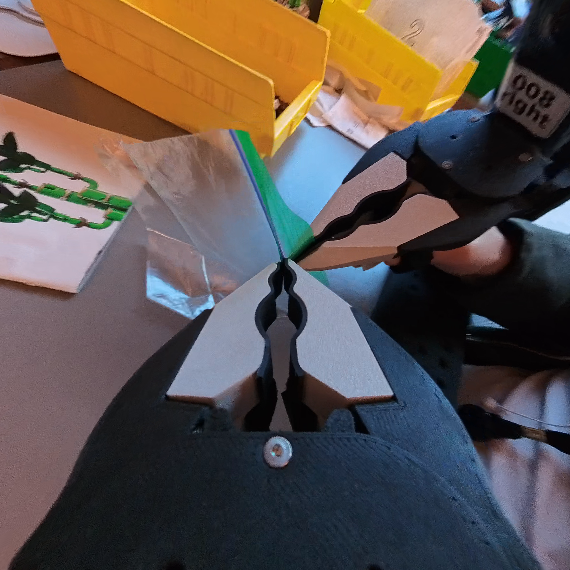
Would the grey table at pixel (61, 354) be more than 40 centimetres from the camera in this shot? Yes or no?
no
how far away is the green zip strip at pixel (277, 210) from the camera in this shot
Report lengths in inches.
approx. 5.6 inches
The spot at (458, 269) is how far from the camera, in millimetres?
approx. 216 millimetres
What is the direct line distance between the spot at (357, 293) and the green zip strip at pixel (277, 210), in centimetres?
approx. 16.1 centimetres
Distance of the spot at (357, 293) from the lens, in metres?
approx. 0.267 metres
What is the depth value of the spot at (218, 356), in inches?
approx. 3.0 inches
